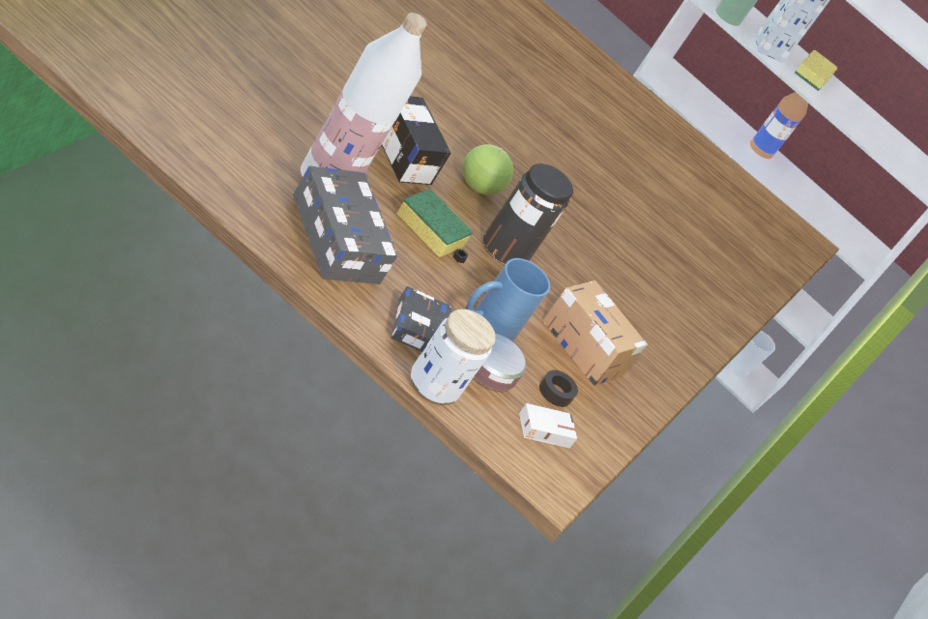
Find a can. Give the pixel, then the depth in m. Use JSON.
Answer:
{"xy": [502, 366], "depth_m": 2.406}

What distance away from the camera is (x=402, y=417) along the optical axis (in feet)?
11.708

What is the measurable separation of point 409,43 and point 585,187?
0.588 metres

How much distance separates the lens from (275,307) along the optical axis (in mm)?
3619

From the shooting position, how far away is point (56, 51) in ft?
8.146

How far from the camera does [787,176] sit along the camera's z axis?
13.142 ft

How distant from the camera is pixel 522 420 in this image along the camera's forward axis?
239.4cm

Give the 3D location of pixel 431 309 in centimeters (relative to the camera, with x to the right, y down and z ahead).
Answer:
(-4.6, -0.1, 243.2)

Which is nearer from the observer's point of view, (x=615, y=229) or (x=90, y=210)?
(x=615, y=229)

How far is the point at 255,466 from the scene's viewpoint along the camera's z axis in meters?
3.287

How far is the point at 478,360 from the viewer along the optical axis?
2289mm

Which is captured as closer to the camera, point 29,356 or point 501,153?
point 501,153

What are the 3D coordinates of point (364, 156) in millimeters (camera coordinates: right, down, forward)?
(-144, -222, 2498)

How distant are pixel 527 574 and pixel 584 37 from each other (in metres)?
1.060

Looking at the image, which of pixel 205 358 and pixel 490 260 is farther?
pixel 205 358

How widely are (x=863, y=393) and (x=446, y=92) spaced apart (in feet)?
6.420

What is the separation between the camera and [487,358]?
240.3 cm

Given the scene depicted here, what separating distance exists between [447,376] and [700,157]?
1006mm

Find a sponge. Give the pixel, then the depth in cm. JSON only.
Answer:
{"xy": [434, 222], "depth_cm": 256.4}
